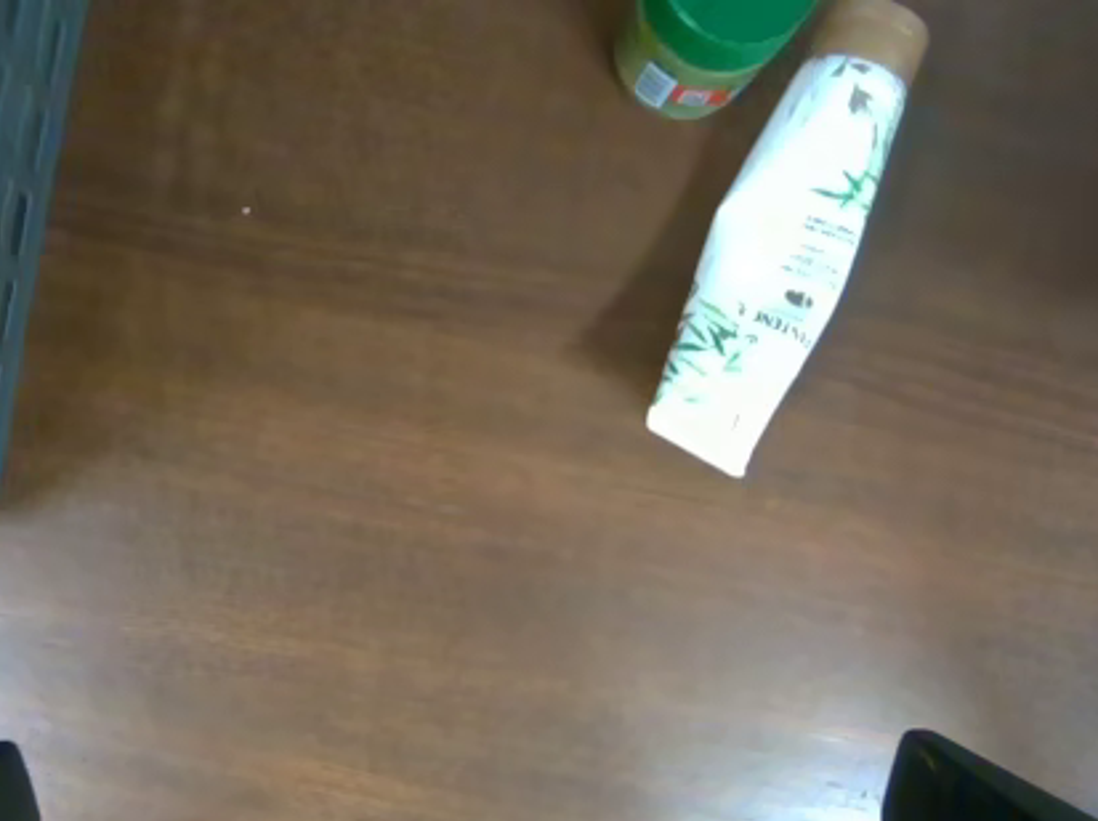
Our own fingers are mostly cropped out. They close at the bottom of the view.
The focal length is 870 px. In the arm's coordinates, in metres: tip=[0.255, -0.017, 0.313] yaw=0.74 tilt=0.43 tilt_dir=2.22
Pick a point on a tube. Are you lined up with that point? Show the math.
Tube: at (798, 200)
Going straight down, the gripper lands at: (437, 533)
Gap right in the picture ~ 0.159 m
Gap up in the picture ~ 0.154 m
Picture right, in the arm's axes = (cos(yaw), sin(yaw)) = (cos(0.74), sin(0.74)) = (0.738, 0.674)
Picture up, in the arm's axes = (-sin(yaw), cos(yaw)) = (-0.674, 0.738)
Move = gap right * picture right + gap up * picture up = 0.159 * (0.738, 0.674) + 0.154 * (-0.674, 0.738) = (0.014, 0.221) m
Goal = tip + move = (0.255, -0.017) + (0.014, 0.221) = (0.269, 0.204) m
Length of the move = sqrt(0.014**2 + 0.221**2) = 0.221 m
Lined up (within 0.02 m)? 0.221 >= 0.02, so no
